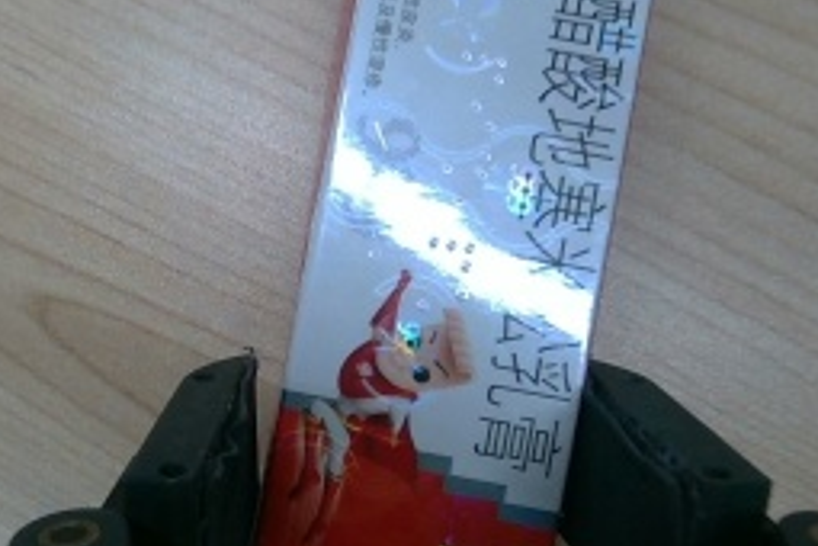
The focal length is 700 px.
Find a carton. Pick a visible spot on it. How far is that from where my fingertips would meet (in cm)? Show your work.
Where the fingertips would meet: at (403, 406), depth ≈ 11.2 cm
Carton: at (479, 130), depth ≈ 8.2 cm
Forward = object depth - fingertip depth = 8.2 - 11.2 = -3.0 cm
Right of the fingertips ≈ 0.7 cm
Down from the fingertips ≈ -3.4 cm
Total distance = √(forward² + right² + down²) = √((-3.0)² + 0.7² + (-3.4)²) = 4.6 cm
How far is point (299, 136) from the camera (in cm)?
11.9
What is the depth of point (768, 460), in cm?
11.7
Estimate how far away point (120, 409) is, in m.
0.12
